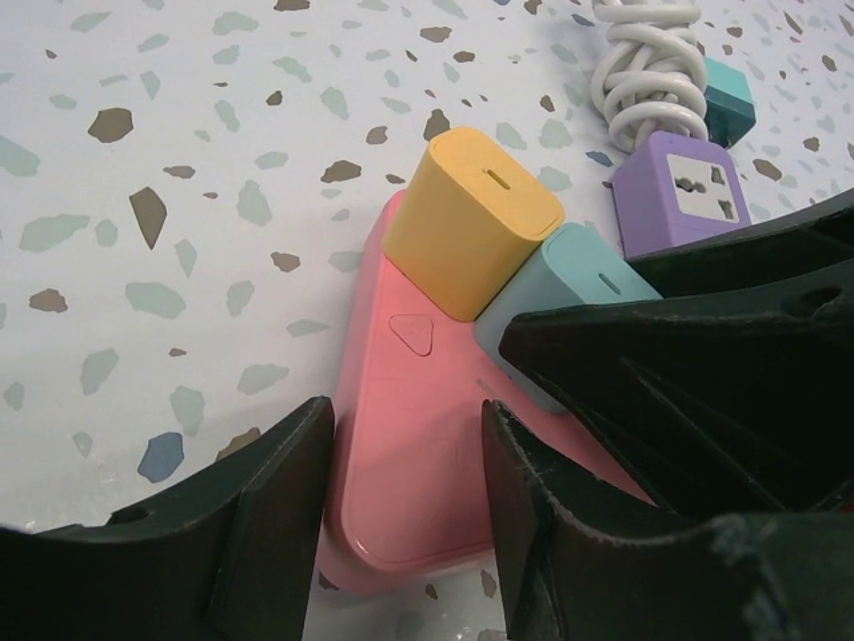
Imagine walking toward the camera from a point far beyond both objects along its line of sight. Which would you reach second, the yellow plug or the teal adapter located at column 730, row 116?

The yellow plug.

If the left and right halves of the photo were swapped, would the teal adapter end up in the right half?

No.

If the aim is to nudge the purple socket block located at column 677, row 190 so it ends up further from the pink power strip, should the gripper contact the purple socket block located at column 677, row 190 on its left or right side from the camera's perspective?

Left.

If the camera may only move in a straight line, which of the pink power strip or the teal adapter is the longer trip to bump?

The teal adapter.

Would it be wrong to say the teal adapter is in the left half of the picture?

Yes.

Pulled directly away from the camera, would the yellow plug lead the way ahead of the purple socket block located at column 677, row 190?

No.

